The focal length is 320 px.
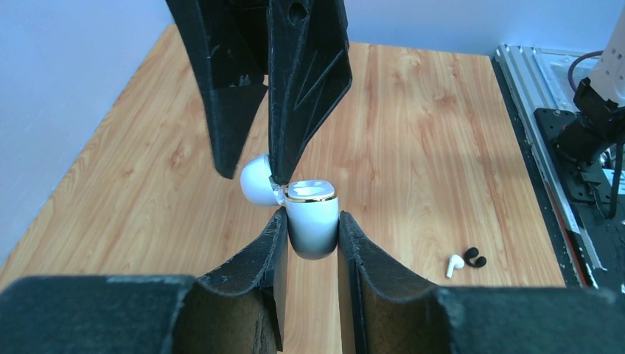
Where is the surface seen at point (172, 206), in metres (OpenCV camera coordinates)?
(-0.204, 0.037, 0.443)

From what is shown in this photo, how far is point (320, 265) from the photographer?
0.406 m

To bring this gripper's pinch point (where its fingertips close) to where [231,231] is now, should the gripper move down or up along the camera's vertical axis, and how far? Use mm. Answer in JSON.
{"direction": "down", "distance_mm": 51}

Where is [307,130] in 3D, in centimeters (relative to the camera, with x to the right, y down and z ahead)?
(-0.6, -2.8, 17.7)

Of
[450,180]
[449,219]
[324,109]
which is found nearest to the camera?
[324,109]

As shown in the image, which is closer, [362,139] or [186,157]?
[186,157]

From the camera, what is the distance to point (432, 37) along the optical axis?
708 mm

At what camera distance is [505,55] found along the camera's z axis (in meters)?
0.691

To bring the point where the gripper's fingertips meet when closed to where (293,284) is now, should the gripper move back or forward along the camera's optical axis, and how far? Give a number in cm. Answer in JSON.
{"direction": "forward", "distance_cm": 24.2}

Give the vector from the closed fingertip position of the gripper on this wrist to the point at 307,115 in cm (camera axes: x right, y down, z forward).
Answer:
(-0.4, -5.2, 2.4)

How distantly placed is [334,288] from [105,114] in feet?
1.556

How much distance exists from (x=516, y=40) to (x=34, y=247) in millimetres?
944

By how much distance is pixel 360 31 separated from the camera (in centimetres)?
71.0

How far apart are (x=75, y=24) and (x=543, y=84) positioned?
0.829 m

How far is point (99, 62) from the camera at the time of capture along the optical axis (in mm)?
510

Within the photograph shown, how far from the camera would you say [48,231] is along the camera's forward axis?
0.413 metres

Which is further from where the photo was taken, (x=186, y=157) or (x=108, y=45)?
(x=108, y=45)

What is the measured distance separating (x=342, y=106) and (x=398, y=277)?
0.521 meters

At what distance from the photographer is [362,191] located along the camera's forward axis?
0.473m

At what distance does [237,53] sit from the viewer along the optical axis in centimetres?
17.6

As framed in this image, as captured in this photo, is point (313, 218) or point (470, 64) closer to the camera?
point (313, 218)

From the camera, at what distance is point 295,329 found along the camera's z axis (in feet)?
1.188

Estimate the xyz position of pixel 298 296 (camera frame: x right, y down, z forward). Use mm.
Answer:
(-23, 140, 383)

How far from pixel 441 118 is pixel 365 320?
560 mm

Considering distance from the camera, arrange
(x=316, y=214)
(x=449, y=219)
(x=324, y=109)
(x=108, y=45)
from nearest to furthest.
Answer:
1. (x=316, y=214)
2. (x=324, y=109)
3. (x=449, y=219)
4. (x=108, y=45)

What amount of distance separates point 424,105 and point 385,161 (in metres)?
0.159

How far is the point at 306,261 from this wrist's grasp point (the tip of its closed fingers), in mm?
273
